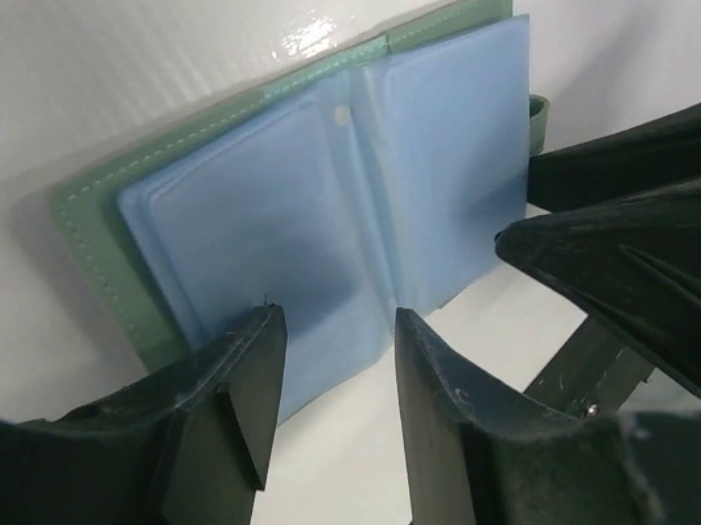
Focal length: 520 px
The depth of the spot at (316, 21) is 136mm.
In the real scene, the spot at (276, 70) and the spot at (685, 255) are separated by 120mm, point to point.
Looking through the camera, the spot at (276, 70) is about 134mm away.
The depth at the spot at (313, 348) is 165mm.
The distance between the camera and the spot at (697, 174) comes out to 169mm.
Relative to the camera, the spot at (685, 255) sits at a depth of 138mm.
